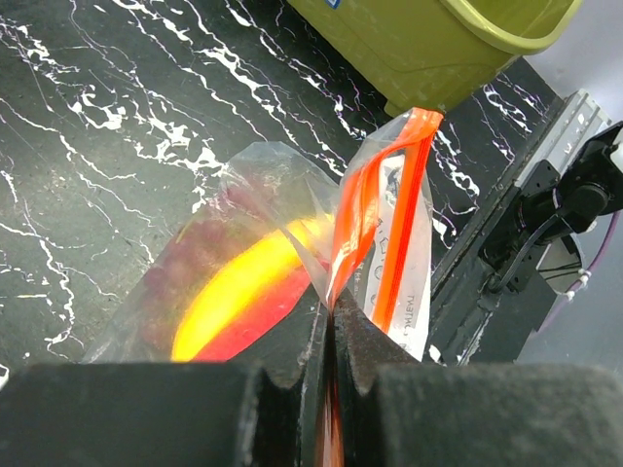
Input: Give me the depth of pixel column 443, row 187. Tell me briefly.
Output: From the lens, pixel column 443, row 187 is about 19.1in away.
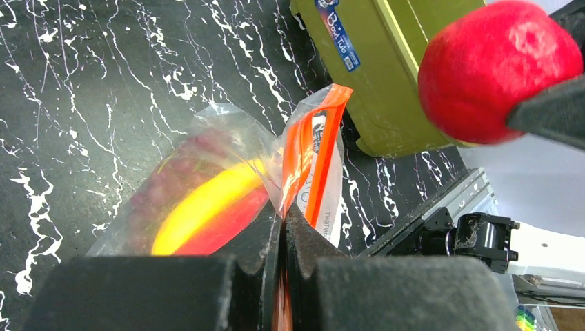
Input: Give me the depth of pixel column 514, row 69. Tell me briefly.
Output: From the lens, pixel column 514, row 69 is about 5.2in away.
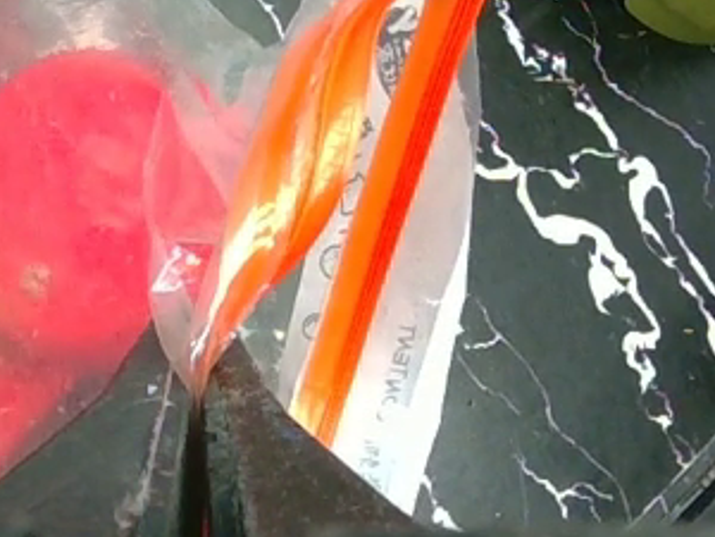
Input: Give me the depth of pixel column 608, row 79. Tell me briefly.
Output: From the lens, pixel column 608, row 79 is about 17.7in away.
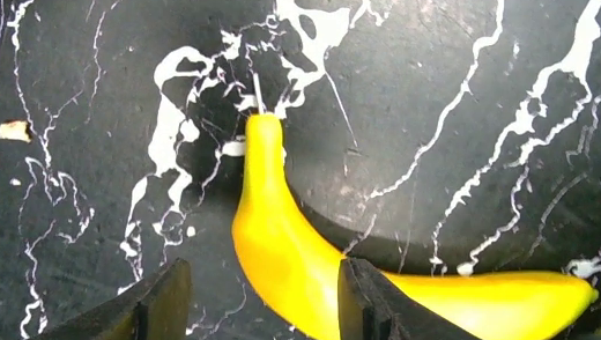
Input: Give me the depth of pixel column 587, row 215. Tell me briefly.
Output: From the lens, pixel column 587, row 215 is about 8.6in away.
